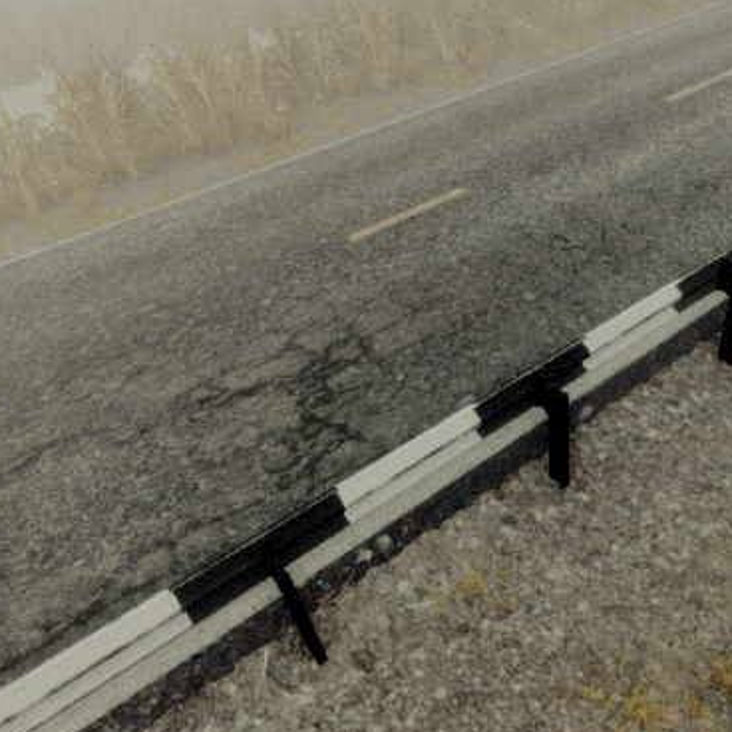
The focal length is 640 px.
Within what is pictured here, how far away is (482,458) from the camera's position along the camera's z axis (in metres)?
4.68

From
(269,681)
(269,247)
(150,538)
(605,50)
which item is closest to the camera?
(269,681)

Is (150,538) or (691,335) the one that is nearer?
(150,538)

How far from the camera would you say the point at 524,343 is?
5598mm

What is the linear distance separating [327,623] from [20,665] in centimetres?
187

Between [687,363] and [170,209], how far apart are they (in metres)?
7.57

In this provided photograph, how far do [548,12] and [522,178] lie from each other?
10367 mm

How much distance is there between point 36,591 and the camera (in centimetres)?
446

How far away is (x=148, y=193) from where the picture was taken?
36.2ft

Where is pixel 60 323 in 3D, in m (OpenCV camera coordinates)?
(-3.30, -0.46, 7.33)

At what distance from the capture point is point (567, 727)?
326 cm

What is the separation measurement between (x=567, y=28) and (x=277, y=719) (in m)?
16.4

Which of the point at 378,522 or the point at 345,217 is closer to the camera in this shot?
the point at 378,522

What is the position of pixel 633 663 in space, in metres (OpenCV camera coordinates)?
(1.52, 1.68, 3.44)

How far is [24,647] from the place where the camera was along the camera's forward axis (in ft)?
13.6

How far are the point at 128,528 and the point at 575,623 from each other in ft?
10.4

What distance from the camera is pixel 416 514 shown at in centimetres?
443

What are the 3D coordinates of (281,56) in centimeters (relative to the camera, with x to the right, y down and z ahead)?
(-165, -627, 1329)

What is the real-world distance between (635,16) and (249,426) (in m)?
15.6

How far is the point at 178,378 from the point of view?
6.05 m

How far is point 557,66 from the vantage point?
12.4 meters

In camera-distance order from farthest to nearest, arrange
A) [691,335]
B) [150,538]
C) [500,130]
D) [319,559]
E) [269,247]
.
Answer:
[500,130], [269,247], [691,335], [150,538], [319,559]
